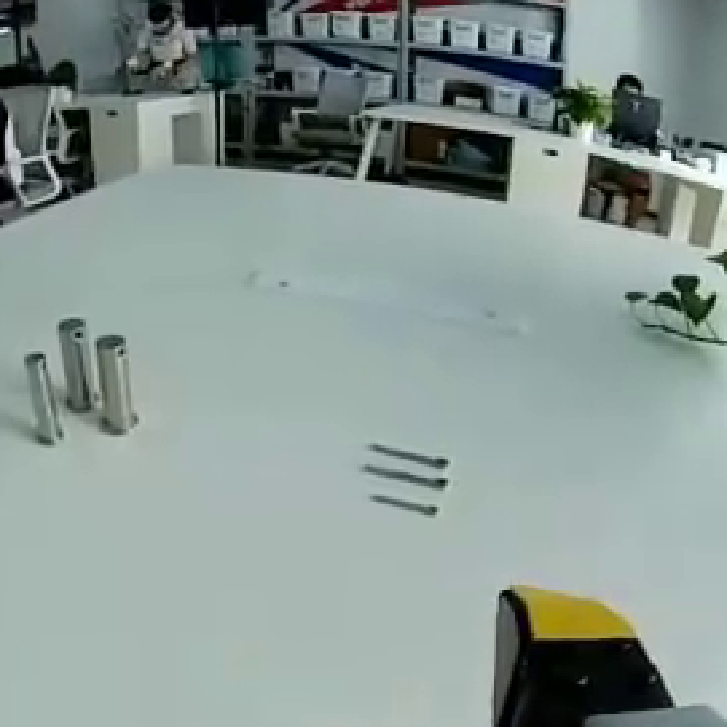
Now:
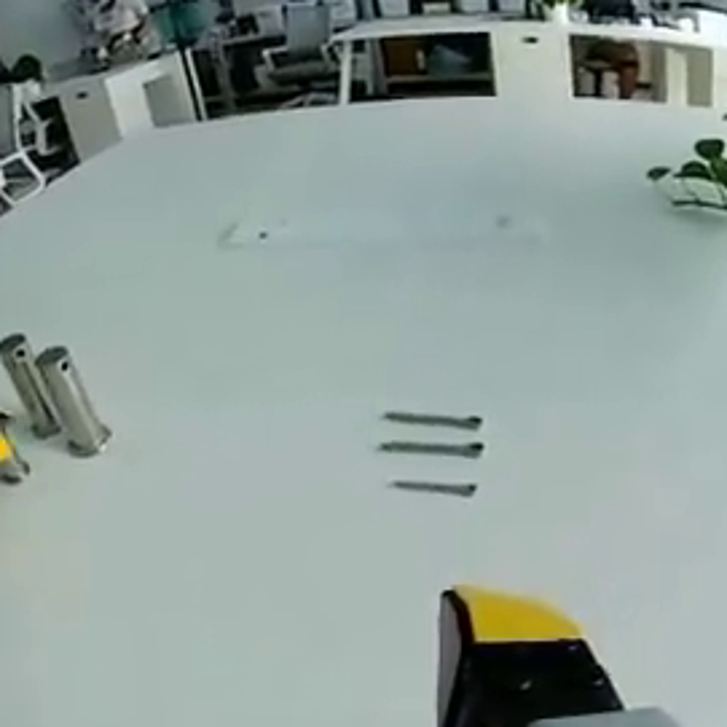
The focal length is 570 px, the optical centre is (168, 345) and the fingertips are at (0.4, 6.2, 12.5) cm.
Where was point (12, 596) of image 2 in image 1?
[42, 539]
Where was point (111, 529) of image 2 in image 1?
[135, 497]
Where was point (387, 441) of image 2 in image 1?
[370, 464]
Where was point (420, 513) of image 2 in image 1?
[391, 526]
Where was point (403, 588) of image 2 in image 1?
[377, 593]
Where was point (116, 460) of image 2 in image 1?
[142, 443]
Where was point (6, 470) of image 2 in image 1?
[43, 433]
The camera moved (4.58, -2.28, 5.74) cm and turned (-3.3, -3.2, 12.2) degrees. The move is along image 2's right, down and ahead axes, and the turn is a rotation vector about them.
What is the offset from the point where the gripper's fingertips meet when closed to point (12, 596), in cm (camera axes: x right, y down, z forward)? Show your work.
Same point in image 1: (42, 539)
Lens distortion: too large to triangulate
Estimated depth ≈ 25.1 cm
Right of the camera ≈ -7.7 cm
Down from the camera ≈ 12.3 cm
Offset = (right, down, depth) - fingertips = (-7.7, 12.3, 25.1) - (0.4, 6.2, 12.5) = (-8.1, 6.1, 12.6) cm
Would closing now pinch that exact spot? no
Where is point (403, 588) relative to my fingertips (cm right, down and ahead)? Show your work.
Same point in image 1: (377, 593)
Lens distortion: too large to triangulate
Estimated depth ≈ 20.3 cm
Right of the camera ≈ 9.6 cm
Down from the camera ≈ 9.9 cm
Offset = (right, down, depth) - fingertips = (9.6, 9.9, 20.3) - (0.4, 6.2, 12.5) = (9.2, 3.7, 7.8) cm
Would closing now pinch that exact spot? no
